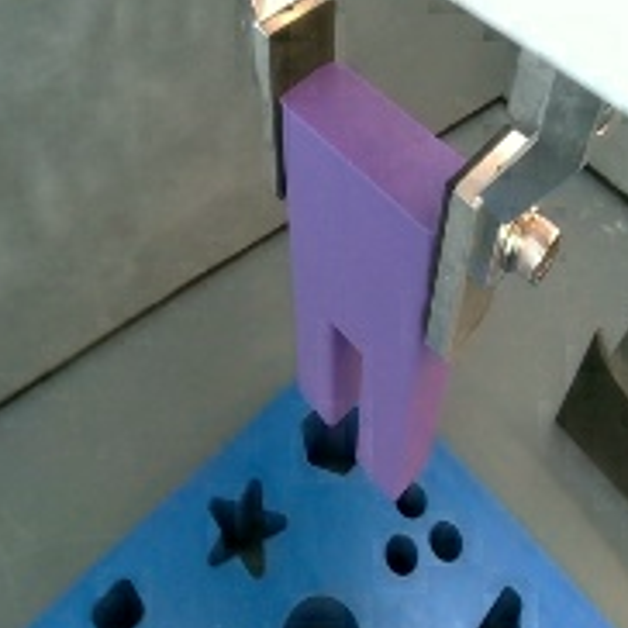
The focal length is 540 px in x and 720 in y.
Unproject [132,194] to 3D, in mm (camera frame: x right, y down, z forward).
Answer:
(-142, -70, 434)

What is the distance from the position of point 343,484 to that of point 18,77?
316 millimetres

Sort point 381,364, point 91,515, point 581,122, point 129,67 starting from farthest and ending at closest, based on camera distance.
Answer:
point 129,67
point 91,515
point 381,364
point 581,122

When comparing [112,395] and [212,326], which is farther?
[212,326]

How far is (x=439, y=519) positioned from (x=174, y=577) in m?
0.148

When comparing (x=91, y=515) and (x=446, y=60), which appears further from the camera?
(x=446, y=60)

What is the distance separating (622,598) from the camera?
0.327m

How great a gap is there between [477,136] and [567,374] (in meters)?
0.248

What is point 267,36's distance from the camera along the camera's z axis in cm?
13.7

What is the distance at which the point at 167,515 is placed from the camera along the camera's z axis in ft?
0.987

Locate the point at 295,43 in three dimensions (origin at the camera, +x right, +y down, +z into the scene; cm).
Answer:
(-0.5, -5.3, 14.4)

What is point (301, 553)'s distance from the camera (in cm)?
29.0

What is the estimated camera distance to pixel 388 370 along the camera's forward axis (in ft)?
0.529

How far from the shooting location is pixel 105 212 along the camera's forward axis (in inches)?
16.74

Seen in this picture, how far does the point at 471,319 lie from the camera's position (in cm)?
13.4

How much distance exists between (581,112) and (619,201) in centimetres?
51.9

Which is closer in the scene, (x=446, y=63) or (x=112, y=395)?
(x=112, y=395)

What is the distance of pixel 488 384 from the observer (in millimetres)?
414

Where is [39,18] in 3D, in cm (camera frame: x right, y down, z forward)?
(-19.8, -16.0, 40.3)

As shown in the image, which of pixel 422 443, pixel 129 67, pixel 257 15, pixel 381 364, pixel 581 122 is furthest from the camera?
pixel 129 67

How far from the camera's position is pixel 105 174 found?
42.5 centimetres

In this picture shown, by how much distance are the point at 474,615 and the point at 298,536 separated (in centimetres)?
9.9

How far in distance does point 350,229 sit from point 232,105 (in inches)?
14.00
